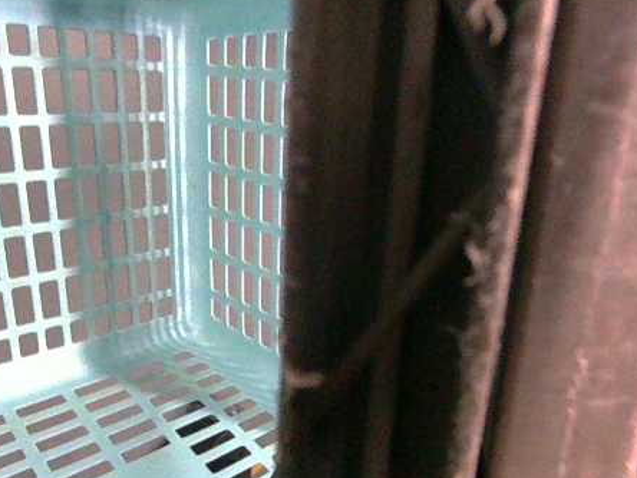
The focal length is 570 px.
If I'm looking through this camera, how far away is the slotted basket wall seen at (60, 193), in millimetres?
304 millimetres

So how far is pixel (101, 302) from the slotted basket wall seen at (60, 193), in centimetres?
6.8 centimetres

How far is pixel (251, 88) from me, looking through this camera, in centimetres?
30.0 centimetres

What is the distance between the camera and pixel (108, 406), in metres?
0.306 metres

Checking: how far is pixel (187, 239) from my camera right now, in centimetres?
35.6 centimetres

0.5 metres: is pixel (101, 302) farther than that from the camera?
no

